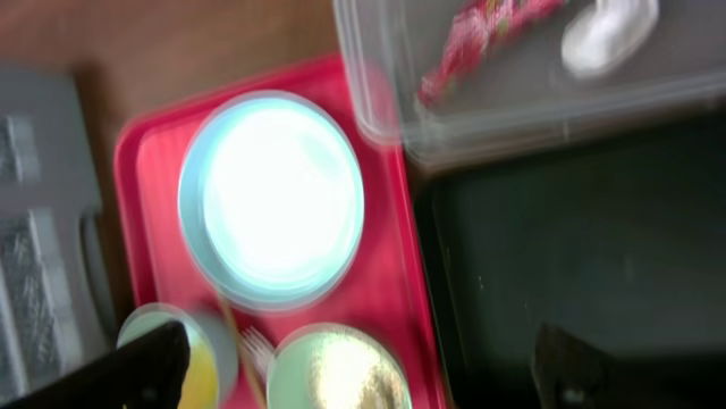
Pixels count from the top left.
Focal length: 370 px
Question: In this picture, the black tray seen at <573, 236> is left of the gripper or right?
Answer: Right.

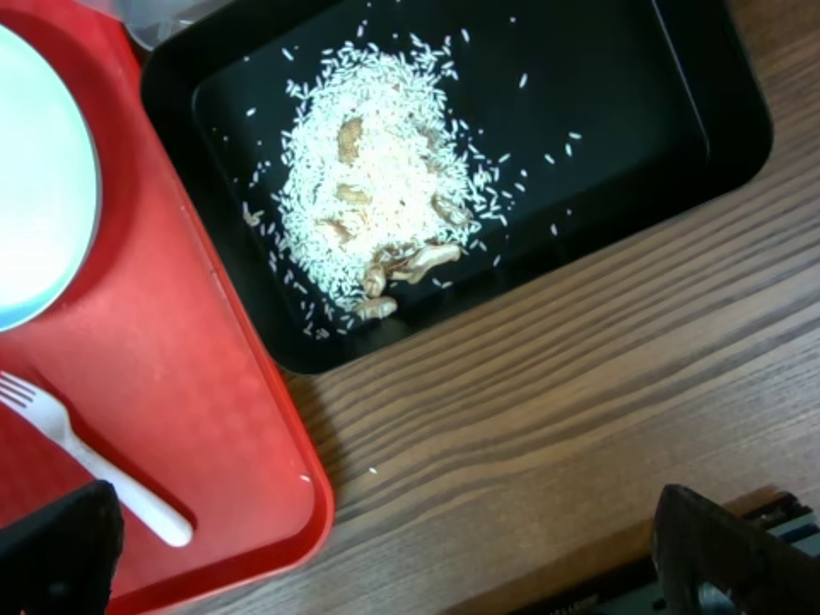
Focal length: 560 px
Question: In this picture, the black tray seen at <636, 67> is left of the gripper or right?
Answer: Right.

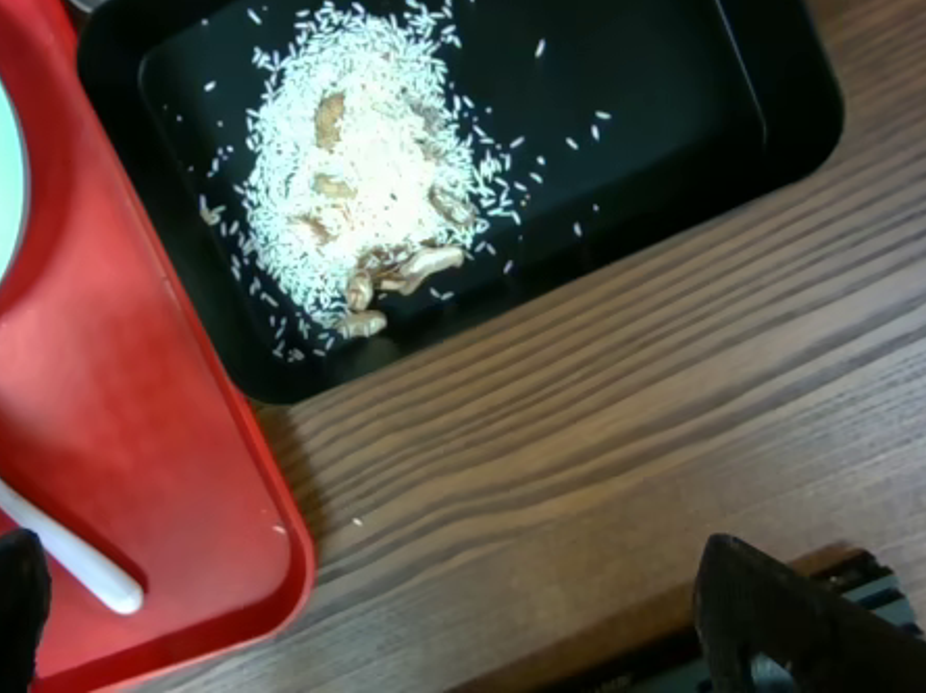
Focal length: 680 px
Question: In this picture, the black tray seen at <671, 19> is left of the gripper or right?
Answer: Right.

